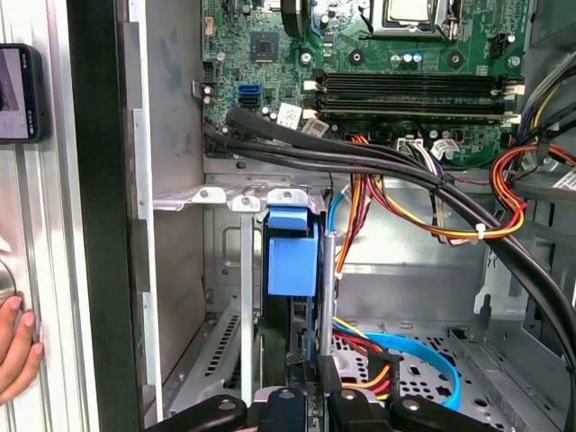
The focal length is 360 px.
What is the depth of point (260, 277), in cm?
16.7
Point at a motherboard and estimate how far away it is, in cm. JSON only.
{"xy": [391, 71], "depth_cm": 27.2}
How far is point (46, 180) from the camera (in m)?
0.321
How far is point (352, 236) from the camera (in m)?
0.237
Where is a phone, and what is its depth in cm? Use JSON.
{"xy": [22, 94], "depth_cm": 29.4}
